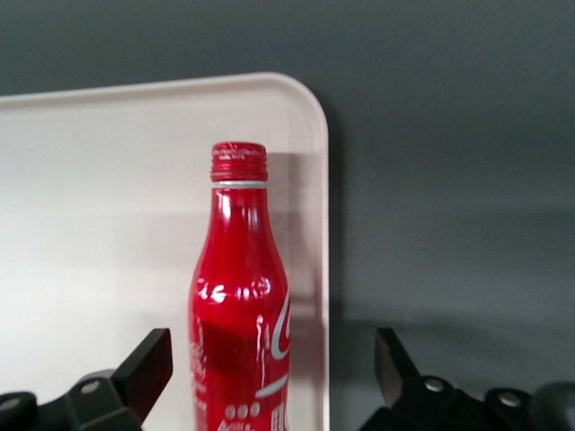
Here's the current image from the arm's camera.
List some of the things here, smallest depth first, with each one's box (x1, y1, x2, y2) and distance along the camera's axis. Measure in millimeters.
red coca-cola bottle: [189, 142, 290, 431], 154 mm
white tray: [0, 74, 329, 431], 227 mm

